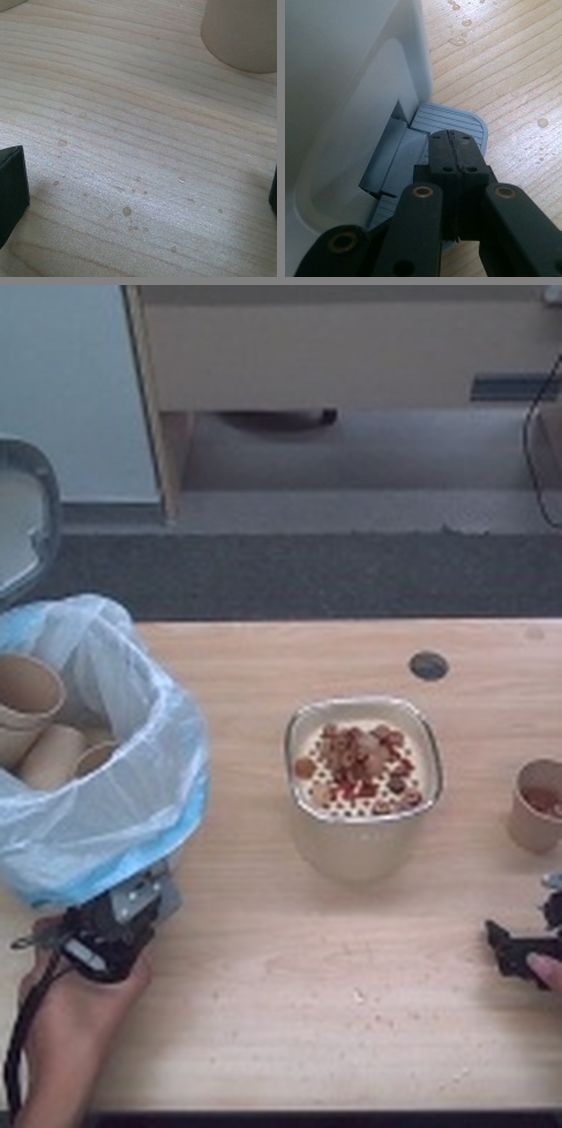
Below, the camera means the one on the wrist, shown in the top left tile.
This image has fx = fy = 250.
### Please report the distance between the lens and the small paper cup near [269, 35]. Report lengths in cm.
10.6 centimetres

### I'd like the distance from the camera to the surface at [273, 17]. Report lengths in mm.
99 millimetres

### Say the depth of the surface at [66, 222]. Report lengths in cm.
9.4 centimetres

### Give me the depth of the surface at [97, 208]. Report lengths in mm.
97 millimetres

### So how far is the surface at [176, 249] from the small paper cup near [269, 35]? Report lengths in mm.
94 millimetres

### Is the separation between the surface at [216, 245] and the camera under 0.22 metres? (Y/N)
Y

